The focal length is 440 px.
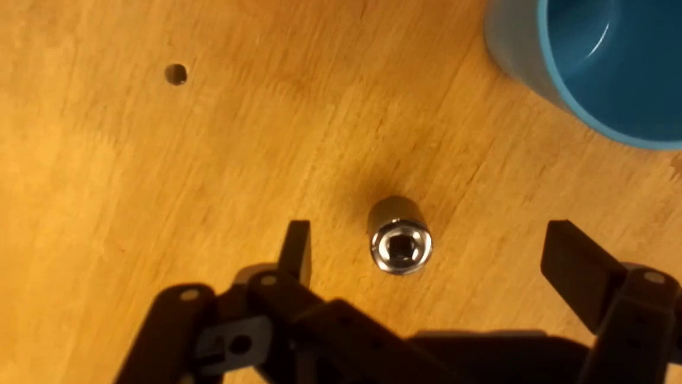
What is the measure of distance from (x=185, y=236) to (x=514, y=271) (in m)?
0.167

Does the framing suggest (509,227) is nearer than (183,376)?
No

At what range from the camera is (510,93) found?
7.61 inches

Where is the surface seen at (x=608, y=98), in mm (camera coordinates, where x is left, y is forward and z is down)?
(-101, 161, -35)

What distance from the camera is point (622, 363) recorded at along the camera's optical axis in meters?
0.075

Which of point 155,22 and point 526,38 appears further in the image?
point 155,22

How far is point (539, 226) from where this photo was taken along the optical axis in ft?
0.698

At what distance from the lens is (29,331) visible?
0.784ft

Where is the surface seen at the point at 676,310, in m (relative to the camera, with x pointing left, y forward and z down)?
(-0.083, 0.106, 0.029)

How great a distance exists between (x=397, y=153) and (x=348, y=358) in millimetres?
134

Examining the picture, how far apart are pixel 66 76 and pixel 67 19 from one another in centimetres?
2.4

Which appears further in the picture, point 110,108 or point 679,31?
point 110,108

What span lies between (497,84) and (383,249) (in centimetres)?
8.9

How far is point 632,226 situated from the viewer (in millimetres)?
211

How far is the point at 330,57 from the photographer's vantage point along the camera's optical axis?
0.626 ft

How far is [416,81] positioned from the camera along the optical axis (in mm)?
193

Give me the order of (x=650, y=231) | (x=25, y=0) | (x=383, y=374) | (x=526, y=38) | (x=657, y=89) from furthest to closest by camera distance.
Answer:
(x=650, y=231) → (x=25, y=0) → (x=657, y=89) → (x=526, y=38) → (x=383, y=374)

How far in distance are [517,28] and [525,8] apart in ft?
0.037

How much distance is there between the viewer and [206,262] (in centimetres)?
22.3

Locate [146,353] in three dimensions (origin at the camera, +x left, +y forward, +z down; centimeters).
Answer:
(3.9, 8.8, 3.2)

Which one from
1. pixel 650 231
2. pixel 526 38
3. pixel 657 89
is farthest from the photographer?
pixel 650 231

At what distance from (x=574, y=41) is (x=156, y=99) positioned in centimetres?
18.5

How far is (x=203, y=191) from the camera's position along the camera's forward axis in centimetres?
21.2
